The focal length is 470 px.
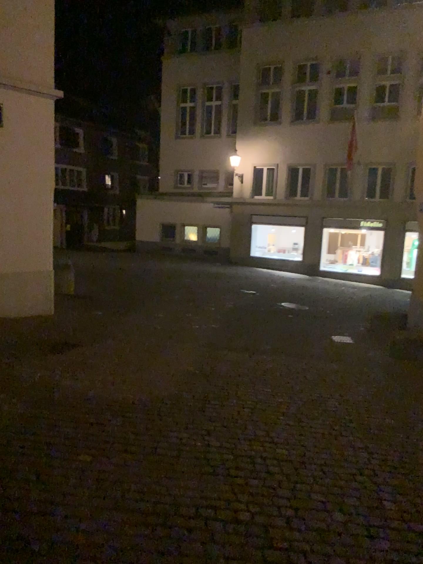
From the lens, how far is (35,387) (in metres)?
4.38

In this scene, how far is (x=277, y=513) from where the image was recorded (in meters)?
2.68

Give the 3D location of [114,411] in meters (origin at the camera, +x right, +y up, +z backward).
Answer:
(-0.82, -1.16, -3.98)

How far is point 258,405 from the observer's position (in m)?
4.48

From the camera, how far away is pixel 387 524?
2678mm

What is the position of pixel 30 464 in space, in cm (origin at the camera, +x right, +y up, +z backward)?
(-115, -121, -300)

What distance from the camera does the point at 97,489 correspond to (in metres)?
2.77

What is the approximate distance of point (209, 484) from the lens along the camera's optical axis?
9.61 ft

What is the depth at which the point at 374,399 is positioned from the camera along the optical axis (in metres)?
4.88

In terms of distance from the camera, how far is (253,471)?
124 inches

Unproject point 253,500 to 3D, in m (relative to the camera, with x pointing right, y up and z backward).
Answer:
(0.25, -1.34, -2.80)

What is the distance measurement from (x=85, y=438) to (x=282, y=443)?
1.49 m

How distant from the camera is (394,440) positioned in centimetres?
388

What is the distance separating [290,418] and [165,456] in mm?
1388
